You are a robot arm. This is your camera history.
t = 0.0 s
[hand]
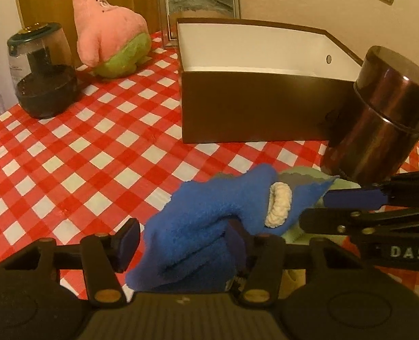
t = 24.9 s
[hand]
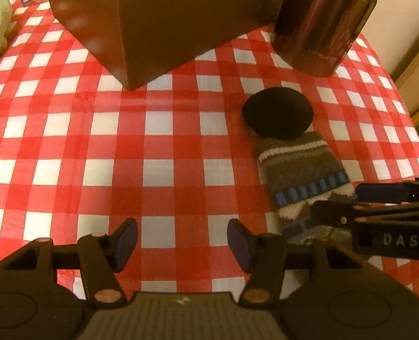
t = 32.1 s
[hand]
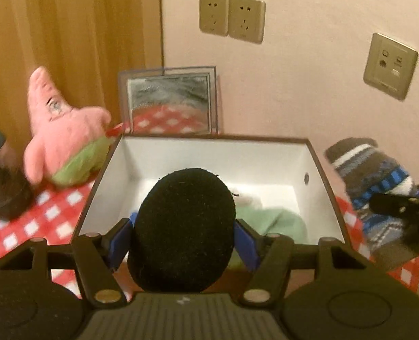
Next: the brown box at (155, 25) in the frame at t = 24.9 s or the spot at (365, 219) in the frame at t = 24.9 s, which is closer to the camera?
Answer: the spot at (365, 219) in the frame at t = 24.9 s
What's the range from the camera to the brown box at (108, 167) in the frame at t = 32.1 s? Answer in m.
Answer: approximately 0.374 metres
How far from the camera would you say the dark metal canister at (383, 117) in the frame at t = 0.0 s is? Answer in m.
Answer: approximately 0.226 metres
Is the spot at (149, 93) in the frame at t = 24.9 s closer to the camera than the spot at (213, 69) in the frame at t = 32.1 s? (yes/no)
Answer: yes
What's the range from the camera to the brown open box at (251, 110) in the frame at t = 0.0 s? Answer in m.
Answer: approximately 0.333 metres
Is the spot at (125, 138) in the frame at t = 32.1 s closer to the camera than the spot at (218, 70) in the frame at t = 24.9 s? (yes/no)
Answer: no
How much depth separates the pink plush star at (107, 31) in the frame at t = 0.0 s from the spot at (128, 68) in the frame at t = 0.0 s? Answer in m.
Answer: approximately 0.074 metres
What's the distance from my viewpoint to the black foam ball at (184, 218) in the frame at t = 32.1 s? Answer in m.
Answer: approximately 0.138 metres
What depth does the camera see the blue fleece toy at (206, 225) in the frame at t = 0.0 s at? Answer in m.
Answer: approximately 0.175 metres
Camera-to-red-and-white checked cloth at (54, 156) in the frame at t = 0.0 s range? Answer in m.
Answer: approximately 0.333 metres
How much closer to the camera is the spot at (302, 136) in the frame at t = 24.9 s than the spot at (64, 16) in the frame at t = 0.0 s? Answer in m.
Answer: 0.153 metres
